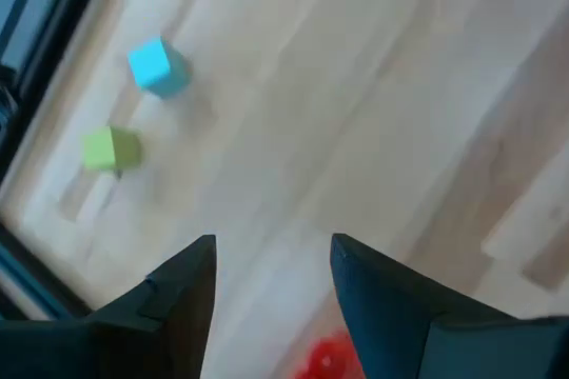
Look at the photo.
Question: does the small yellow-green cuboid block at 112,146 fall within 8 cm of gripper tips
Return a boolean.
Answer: false

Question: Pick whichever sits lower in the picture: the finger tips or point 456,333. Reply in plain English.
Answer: Point 456,333 is lower in the picture.

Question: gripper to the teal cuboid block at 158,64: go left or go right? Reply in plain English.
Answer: The teal cuboid block at 158,64 lies to the gripper's left.

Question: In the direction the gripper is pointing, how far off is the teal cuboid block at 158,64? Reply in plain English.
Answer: Projected onto the approach axis, the distance from the fingertips to the teal cuboid block at 158,64 comes to 16.6 cm.

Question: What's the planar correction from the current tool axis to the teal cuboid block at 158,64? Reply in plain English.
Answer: The in-plane displacement from the gripper axis to the teal cuboid block at 158,64 amounts to 7.5 cm left and 5.8 cm up.

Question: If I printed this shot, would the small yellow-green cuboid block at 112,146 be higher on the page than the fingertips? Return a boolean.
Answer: True.

